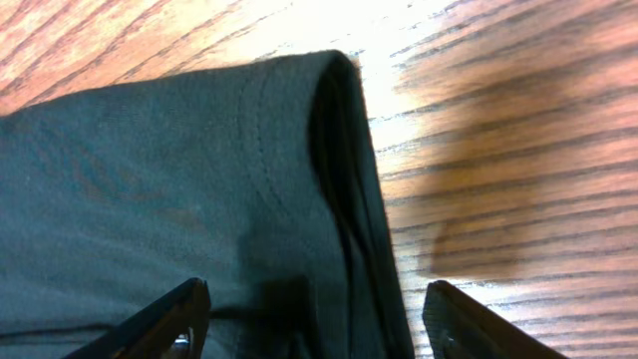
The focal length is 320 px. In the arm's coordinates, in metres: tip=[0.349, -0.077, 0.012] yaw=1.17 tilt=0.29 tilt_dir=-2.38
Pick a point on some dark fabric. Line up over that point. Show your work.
Dark fabric: at (195, 174)
Spot straight below the gripper: (328, 266)
Gap right in the picture ≈ -0.048 m
Gap up in the picture ≈ 0.029 m
Picture right, in the arm's axes = (cos(yaw), sin(yaw)) = (cos(1.17), sin(1.17)) = (0.390, 0.921)
Picture up, in the arm's axes = (-sin(yaw), cos(yaw)) = (-0.921, 0.390)
Move = gap right * picture right + gap up * picture up = -0.048 * (0.390, 0.921) + 0.029 * (-0.921, 0.390) = (-0.045, -0.033) m
New position = tip + move = (0.349, -0.077) + (-0.045, -0.033) = (0.304, -0.110) m
Length of the move = sqrt((-0.045)^2 + (-0.033)^2) = 0.056 m
Lined up before moving (within 0.02 m)? 0.056 >= 0.02, so no
